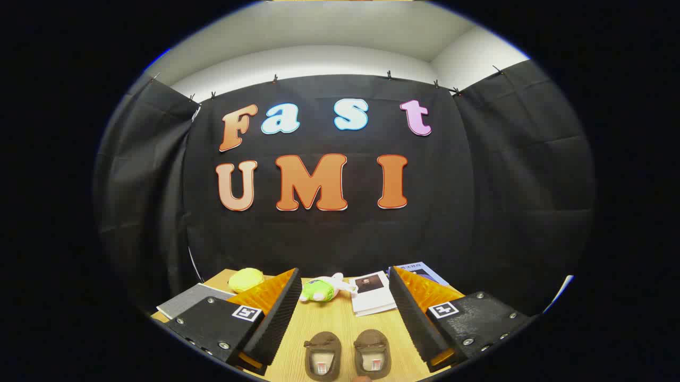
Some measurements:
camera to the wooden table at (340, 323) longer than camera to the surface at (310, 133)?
nope
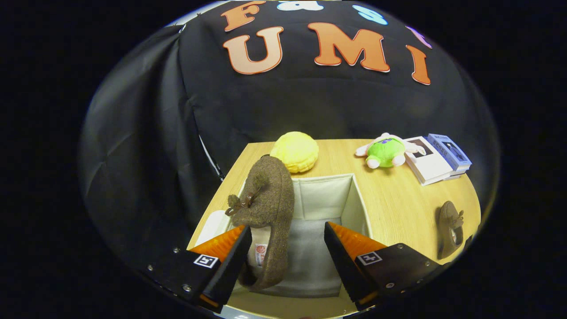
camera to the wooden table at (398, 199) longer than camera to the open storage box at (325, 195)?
yep
